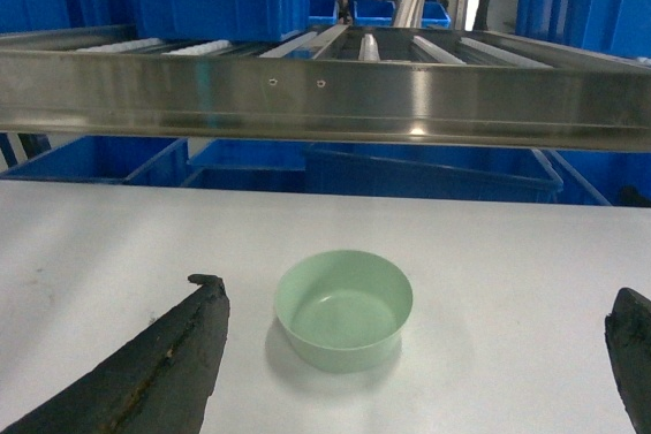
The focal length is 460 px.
the green bowl physical width = 118 mm
